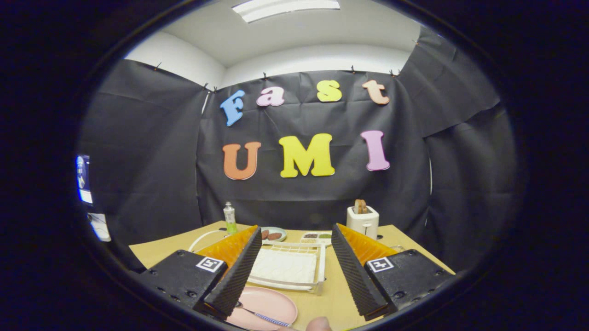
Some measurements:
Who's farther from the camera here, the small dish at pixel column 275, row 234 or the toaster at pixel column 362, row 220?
The small dish
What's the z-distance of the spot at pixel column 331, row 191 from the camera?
Around 874 mm
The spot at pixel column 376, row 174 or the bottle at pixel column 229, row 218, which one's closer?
The bottle at pixel column 229, row 218
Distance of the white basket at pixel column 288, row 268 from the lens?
Around 364 mm
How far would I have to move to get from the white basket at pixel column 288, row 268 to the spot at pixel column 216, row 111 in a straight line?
Around 1367 mm
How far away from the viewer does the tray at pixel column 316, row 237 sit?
Around 640 mm
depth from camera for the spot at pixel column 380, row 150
Around 862 mm
